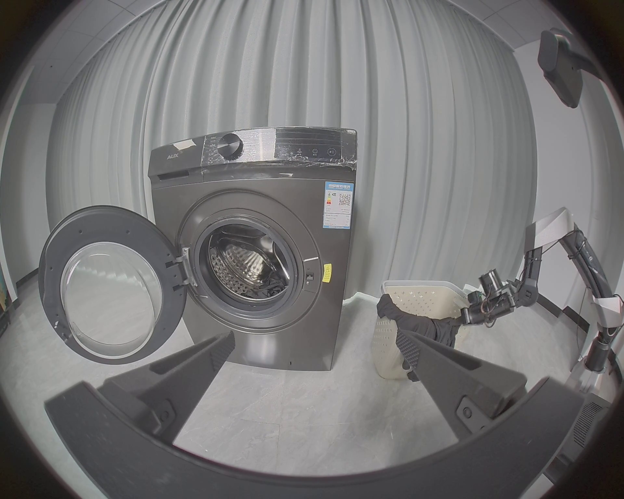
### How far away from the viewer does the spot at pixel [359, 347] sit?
73.9 centimeters

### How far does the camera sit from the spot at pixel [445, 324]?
43.7 centimeters

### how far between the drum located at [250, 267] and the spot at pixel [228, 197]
24.7 centimeters

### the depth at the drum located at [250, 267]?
54.8 centimeters

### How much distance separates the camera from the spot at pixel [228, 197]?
39.4 centimeters

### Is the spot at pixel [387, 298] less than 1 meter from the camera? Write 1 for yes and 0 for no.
1

